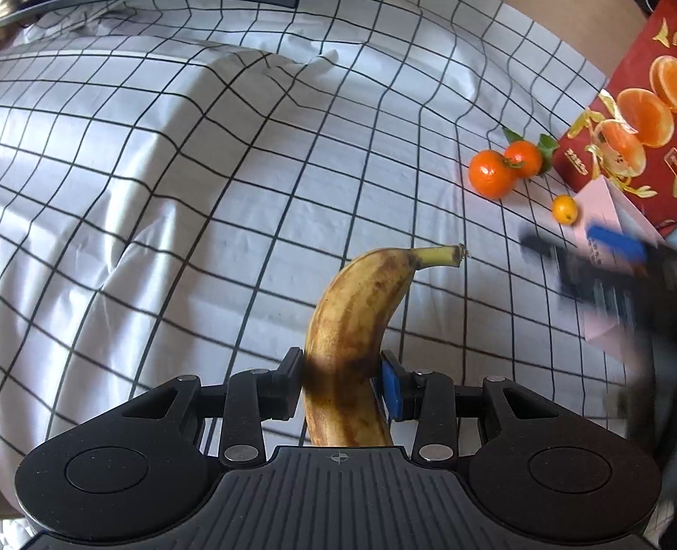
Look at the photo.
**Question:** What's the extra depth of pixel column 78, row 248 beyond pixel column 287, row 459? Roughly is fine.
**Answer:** Around 4 inches

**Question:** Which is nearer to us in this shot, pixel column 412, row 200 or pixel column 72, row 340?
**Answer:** Pixel column 72, row 340

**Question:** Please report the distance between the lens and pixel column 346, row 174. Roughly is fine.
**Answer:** Around 10 inches

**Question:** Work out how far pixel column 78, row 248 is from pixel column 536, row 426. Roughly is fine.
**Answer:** Around 10 inches

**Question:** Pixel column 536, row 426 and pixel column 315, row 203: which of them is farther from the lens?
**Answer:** Pixel column 315, row 203

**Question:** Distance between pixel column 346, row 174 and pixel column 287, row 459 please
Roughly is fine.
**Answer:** Around 9 inches

